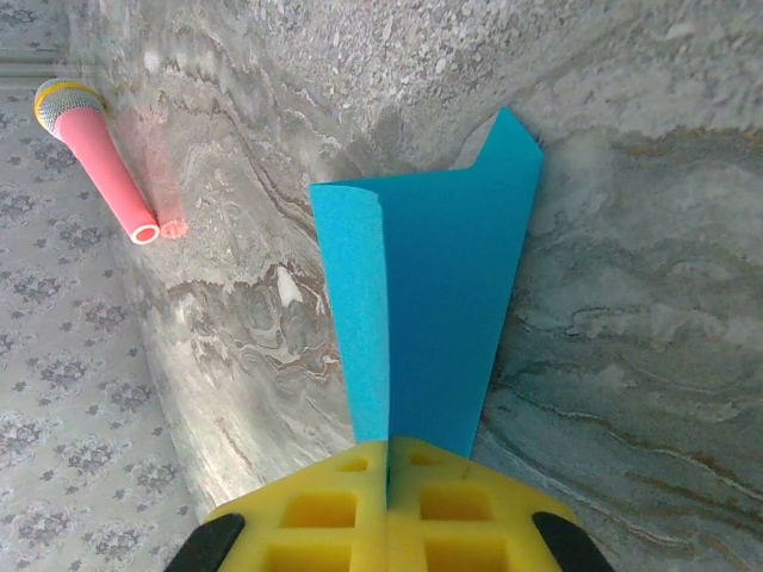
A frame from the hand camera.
The pink stick at pixel (x=101, y=155) lies at roughly thirty-seven centimetres from the camera.
Aligning the fingers with the pink stick at pixel (x=101, y=155), as seen in the wrist camera, takes a vertical move of one centimetre up.
In the plane at right angles to the fingers, the tool must move to align with the folded paper at pixel (x=435, y=298) by one centimetre right and three centimetres up.
The pink stick at pixel (x=101, y=155) is positioned to the gripper's left.
